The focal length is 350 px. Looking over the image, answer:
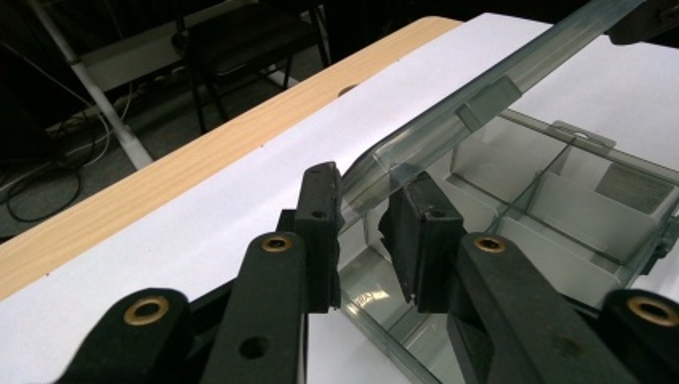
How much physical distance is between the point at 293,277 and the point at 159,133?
1.695 meters

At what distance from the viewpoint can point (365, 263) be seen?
9.26 inches

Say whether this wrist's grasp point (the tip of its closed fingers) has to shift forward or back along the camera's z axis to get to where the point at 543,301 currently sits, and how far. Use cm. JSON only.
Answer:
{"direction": "back", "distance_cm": 5.7}

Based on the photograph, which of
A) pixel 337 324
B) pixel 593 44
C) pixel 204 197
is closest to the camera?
pixel 337 324

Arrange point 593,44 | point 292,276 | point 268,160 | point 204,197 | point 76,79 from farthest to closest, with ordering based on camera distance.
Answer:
point 76,79, point 593,44, point 268,160, point 204,197, point 292,276

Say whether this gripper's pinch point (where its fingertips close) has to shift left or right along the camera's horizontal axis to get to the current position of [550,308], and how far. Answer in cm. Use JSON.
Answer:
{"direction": "right", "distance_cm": 2.3}

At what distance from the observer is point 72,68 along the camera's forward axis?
1.194 m

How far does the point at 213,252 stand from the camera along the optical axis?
25.9 cm

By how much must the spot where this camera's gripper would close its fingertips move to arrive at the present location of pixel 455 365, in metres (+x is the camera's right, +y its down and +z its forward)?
(0.053, 0.091, 0.074)

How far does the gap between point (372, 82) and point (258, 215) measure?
0.210 m

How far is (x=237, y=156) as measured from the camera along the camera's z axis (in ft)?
1.209

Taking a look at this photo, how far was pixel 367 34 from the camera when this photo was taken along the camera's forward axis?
4.311 ft

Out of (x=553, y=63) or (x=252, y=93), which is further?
(x=252, y=93)

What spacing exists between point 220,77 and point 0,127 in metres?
0.765

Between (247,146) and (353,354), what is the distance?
254 millimetres

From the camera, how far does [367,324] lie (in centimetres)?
17.1

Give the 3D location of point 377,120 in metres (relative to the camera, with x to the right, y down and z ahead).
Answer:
(0.037, -0.071, 0.346)

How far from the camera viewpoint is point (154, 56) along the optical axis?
4.469 ft

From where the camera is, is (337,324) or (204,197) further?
(204,197)

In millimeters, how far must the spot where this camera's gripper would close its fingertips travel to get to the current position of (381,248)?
131

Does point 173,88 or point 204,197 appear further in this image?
point 173,88

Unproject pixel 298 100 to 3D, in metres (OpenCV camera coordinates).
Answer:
(-0.051, -0.114, 0.431)

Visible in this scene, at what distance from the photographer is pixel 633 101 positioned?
0.324 m

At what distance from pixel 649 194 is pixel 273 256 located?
0.864 feet

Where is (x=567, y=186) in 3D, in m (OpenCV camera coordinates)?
(0.140, -0.004, 0.212)

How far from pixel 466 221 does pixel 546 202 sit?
5.7 cm

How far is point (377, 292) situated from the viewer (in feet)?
0.721
